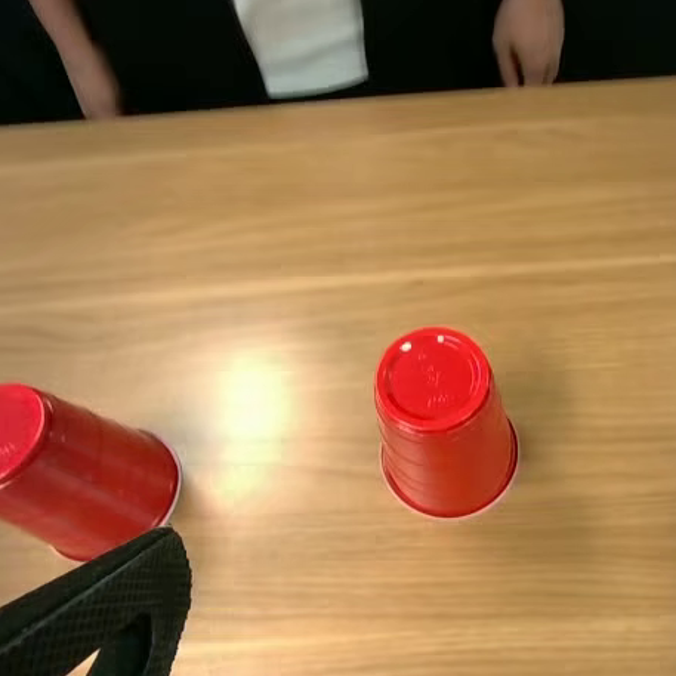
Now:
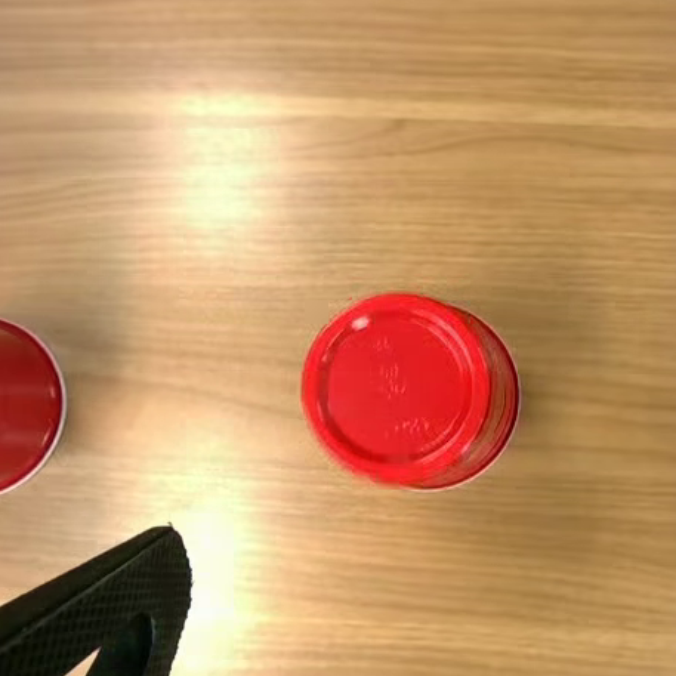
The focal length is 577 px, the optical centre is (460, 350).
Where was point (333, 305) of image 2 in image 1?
hidden
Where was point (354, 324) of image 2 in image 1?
[403, 347]
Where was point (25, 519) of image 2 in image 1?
hidden
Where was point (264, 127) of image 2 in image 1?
[327, 293]
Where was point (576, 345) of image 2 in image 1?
[554, 405]
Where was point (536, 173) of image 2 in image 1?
[511, 302]
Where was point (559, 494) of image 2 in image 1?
[559, 512]
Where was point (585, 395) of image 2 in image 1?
[566, 438]
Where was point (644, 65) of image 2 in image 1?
[571, 235]
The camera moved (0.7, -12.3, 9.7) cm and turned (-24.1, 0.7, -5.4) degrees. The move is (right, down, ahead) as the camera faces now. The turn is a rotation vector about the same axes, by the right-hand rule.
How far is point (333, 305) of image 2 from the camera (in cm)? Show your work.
Match in image 1: hidden, so can't triangulate
Depth by eye ≈ 30.2 cm
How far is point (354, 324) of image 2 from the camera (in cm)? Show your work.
Match in image 1: (403, 347)
Lens distortion: small
Without the rotation = (403, 347) rotated by (24.1, -0.7, 5.4) degrees = (403, 82)
Parallax in y = 82 - 324 = -242 px
Pixels from centre = 82 - 350 = -268 px
Depth = (focal length · move down - pixels from centre · move ahead) / parallax = (577 · (-12.3) - (-268) · 9.7) / (-242) = (-7097.1 - (-2599.6)) / (-242) = -4497.5 / (-242) = 18.6 cm
